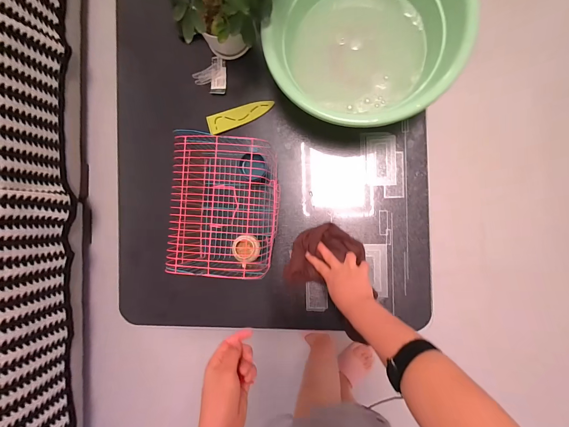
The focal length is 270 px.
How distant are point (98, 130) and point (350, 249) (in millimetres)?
1209

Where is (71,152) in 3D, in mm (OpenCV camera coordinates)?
(-803, -229, 1012)

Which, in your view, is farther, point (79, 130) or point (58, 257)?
point (79, 130)

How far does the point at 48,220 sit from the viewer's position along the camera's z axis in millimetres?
892

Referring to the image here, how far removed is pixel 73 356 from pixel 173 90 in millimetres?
1001

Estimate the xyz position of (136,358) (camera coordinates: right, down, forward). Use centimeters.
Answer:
(-73.3, 72.1, 133.0)

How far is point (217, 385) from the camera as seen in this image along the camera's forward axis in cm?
33.9

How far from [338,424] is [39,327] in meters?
0.95

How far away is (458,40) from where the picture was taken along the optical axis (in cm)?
44.7

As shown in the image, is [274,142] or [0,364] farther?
[0,364]

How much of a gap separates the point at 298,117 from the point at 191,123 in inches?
11.86

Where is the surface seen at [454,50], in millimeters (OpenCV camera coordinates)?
(284, -272, 448)

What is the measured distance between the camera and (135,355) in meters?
1.32

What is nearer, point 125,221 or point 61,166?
point 125,221

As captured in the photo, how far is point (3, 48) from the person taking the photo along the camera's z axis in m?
0.80

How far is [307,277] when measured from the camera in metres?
0.56

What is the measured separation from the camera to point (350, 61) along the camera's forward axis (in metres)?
0.56

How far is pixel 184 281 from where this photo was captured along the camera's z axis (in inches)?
28.36

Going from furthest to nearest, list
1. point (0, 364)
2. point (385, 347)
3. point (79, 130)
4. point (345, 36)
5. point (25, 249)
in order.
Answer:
1. point (79, 130)
2. point (25, 249)
3. point (0, 364)
4. point (345, 36)
5. point (385, 347)

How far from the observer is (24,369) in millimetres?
804

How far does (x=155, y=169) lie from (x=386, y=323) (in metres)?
0.61

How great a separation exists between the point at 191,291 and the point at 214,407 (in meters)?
0.44

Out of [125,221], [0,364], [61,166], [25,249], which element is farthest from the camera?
[61,166]
